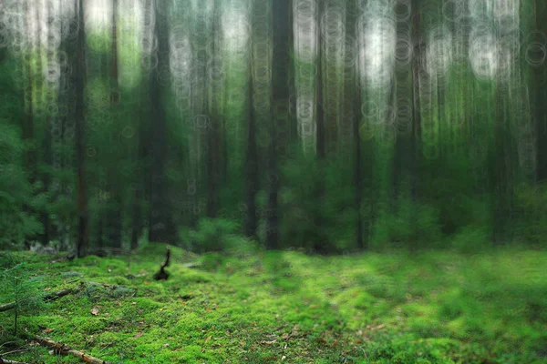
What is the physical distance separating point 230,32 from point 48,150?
10.1 meters

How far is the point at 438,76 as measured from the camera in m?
12.3

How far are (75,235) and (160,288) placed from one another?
3.28 metres

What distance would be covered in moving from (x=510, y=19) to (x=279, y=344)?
10.3 metres

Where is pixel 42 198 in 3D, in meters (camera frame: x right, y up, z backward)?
(-4.73, -0.35, -6.84)

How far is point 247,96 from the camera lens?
15117 millimetres

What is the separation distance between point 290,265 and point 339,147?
5693 mm

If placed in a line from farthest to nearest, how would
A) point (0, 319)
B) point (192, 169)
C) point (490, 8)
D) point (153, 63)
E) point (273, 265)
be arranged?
1. point (192, 169)
2. point (153, 63)
3. point (490, 8)
4. point (273, 265)
5. point (0, 319)

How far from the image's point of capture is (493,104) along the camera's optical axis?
9.92 m

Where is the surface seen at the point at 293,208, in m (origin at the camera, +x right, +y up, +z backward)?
(0.56, -0.77, -9.56)

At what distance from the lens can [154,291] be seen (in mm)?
6180

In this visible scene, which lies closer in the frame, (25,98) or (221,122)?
(25,98)

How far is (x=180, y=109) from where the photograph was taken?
15.8 metres

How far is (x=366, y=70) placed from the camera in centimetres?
1386

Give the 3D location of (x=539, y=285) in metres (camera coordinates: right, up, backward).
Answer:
(3.94, -1.54, -4.95)

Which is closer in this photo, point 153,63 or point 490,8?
point 490,8

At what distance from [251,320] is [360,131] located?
366 inches

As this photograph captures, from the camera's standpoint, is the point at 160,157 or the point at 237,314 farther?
the point at 160,157

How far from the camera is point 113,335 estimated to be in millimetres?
4676

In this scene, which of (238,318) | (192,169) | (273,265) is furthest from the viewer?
(192,169)

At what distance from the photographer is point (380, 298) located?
6.58 meters

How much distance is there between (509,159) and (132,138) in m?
12.1

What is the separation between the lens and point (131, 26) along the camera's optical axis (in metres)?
15.0
